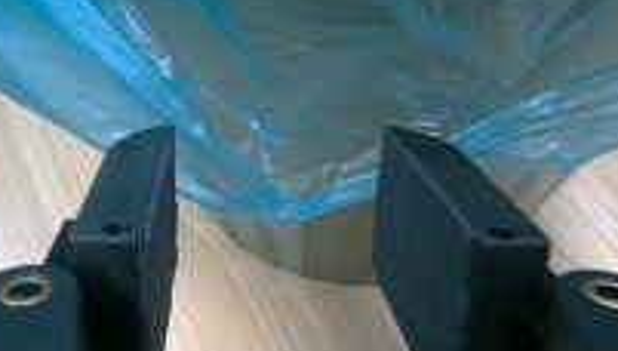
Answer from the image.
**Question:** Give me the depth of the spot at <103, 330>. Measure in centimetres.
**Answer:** 7.4 centimetres

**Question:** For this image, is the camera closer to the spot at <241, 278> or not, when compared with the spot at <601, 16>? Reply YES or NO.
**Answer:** NO

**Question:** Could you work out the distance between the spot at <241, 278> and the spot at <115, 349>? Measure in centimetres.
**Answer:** 18.2 centimetres

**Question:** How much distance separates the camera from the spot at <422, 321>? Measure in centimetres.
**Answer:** 9.1 centimetres

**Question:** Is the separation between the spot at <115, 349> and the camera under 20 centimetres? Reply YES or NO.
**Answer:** YES

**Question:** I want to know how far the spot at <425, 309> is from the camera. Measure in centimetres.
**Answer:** 9.0 centimetres

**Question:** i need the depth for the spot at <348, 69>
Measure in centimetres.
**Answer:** 10.1 centimetres

